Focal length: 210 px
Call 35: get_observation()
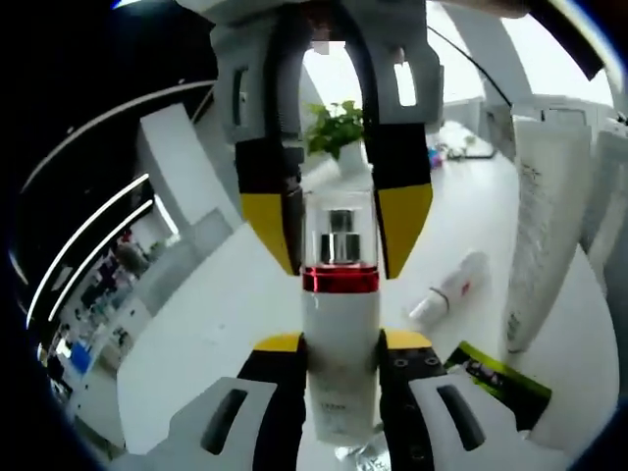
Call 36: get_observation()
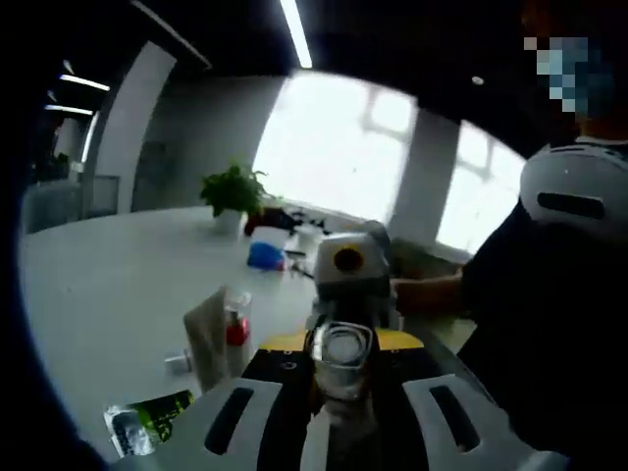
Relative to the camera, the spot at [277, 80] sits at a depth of 1973 millimetres.
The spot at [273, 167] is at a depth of 2189 millimetres.
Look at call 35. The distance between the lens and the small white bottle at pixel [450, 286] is 187 millimetres.
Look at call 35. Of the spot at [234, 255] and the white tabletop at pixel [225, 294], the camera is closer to the white tabletop at pixel [225, 294].
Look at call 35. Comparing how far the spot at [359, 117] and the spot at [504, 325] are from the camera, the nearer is the spot at [504, 325].
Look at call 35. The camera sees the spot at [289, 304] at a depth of 327 millimetres.
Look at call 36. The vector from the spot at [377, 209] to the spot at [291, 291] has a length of 1864 millimetres.
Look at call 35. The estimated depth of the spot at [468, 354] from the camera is 142 millimetres.
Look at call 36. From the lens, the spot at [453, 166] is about 2005 millimetres away.
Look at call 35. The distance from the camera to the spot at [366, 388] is 92 millimetres.
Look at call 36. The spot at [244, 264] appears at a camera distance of 663 millimetres.
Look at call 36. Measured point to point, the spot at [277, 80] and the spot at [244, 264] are 2510 millimetres apart.
